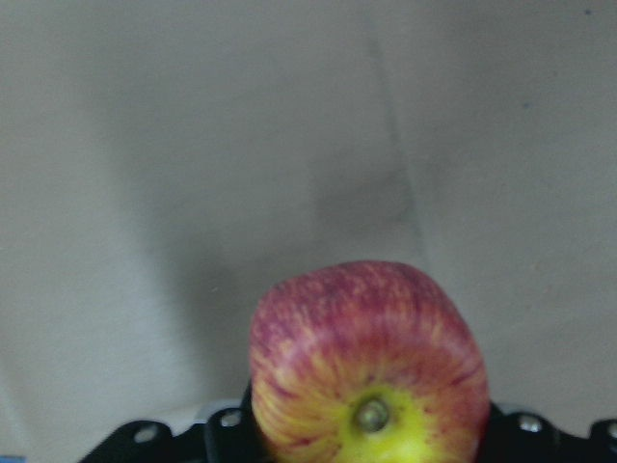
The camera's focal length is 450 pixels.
Input: whats closer to the camera the spot at pixel 171,403 or the spot at pixel 389,351
Output: The spot at pixel 389,351
Input: Give the depth of the spot at pixel 556,413 relative to the camera. Roughly is fine.
Output: 21 centimetres
Input: From this vantage point, how far off is the spot at pixel 436,432? Roughly is fine.
Output: 11 centimetres
Input: what is distance between the spot at pixel 556,413 and the spot at pixel 171,403
Roughly is fine.
Output: 19 centimetres
Input: Need depth of the spot at pixel 351,276 from the camera. Roughly is fine.
Output: 12 centimetres
Input: What distance is the spot at pixel 473,346 from the camera at? Roughly is fine.
Output: 12 centimetres
